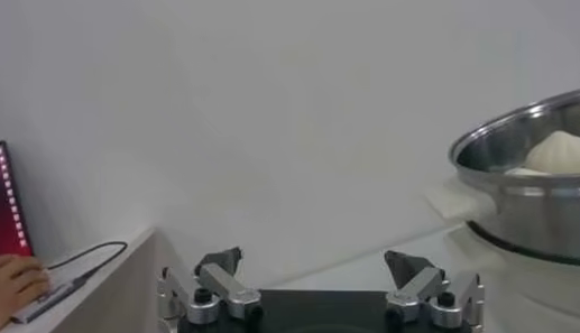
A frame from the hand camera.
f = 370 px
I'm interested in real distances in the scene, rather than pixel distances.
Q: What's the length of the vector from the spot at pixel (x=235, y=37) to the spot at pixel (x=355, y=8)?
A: Estimated: 21.3cm.
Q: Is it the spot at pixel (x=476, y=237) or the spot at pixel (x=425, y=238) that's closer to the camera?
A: The spot at pixel (x=476, y=237) is the nearer one.
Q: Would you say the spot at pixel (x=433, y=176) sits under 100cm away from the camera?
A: Yep
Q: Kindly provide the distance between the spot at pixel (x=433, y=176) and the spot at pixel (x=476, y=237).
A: It's about 32.4cm.
